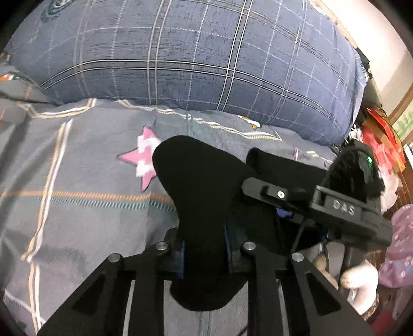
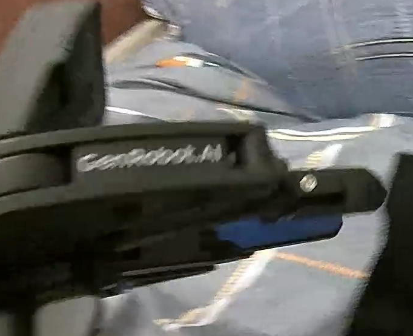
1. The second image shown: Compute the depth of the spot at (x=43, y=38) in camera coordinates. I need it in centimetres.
11.3 cm.
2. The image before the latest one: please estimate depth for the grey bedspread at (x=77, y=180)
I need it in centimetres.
15.0 cm.
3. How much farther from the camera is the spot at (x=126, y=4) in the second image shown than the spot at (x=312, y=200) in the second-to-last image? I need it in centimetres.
55.5 cm.
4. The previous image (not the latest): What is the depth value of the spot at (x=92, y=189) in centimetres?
15.2 cm.
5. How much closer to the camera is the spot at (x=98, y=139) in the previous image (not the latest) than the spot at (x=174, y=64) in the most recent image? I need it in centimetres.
31.4 cm.
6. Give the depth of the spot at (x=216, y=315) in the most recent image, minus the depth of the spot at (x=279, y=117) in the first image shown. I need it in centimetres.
-14.5 cm.
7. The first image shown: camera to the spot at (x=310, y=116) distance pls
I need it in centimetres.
38.7 cm.
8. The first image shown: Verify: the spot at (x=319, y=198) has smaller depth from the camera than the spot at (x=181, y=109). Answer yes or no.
Yes.
